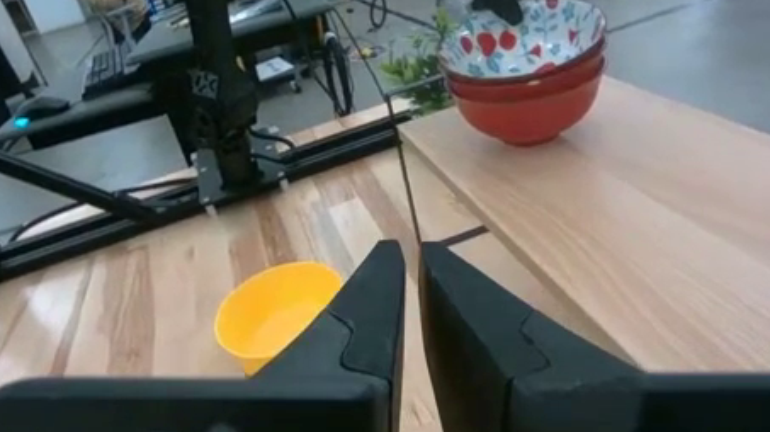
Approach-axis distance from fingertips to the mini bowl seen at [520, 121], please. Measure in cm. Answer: about 28.9 centimeters
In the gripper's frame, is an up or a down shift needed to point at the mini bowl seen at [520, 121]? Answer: down
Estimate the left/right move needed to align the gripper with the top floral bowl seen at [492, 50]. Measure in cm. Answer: 10.1 centimeters to the right
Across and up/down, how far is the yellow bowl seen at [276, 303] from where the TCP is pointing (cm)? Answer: 8.7 centimeters to the left, then 24.8 centimeters down
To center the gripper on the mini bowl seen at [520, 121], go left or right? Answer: right
